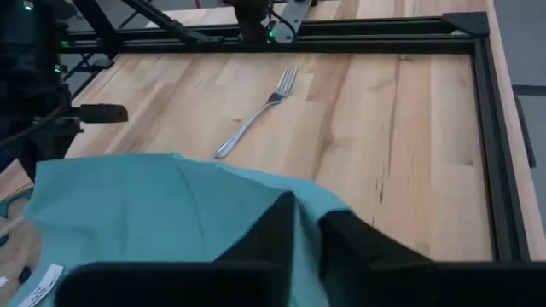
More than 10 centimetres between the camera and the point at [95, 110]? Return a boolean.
true
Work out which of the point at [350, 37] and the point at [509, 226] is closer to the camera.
the point at [509, 226]
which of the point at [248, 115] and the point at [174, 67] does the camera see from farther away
the point at [174, 67]
